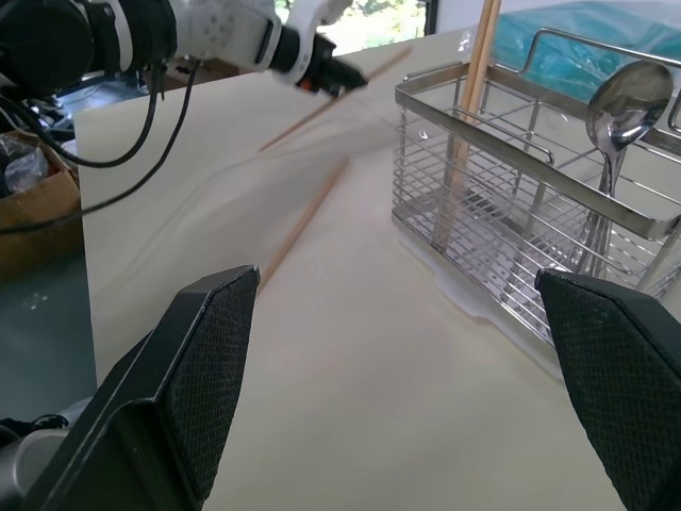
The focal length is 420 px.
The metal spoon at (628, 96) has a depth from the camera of 22.2cm.
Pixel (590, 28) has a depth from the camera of 61.0cm.
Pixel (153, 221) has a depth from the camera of 42.9cm.
